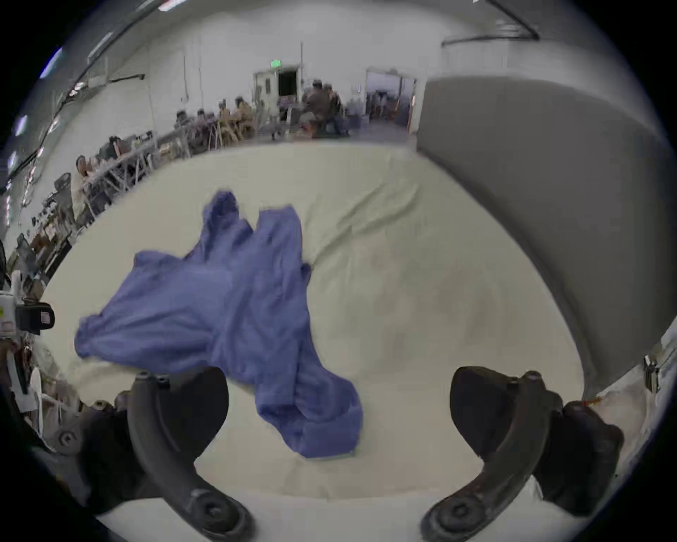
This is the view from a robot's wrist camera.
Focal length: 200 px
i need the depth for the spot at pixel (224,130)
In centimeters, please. About 334.9 centimeters.
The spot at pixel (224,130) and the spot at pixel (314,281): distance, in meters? About 5.114 meters.
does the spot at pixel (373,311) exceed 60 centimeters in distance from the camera Nope.
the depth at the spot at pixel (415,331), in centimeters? About 26.7 centimeters.
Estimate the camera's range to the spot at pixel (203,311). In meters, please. About 0.261 meters.
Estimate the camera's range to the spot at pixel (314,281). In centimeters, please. About 32.2 centimeters.
